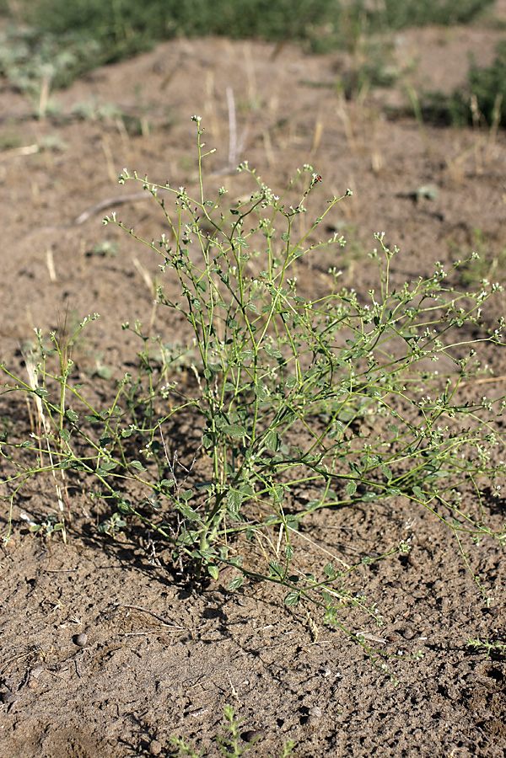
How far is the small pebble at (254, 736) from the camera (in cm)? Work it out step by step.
Edges: (240, 737), (264, 734)
True span ~ 7.6 cm
Span in pixels = sqrt((264 - 240)**2 + (737 - 734)**2) = 24 px
Focal length ~ 670 px
Depth = focal length * true span / span in pixels = 670 * 7.6 / 24 = 212.2 cm
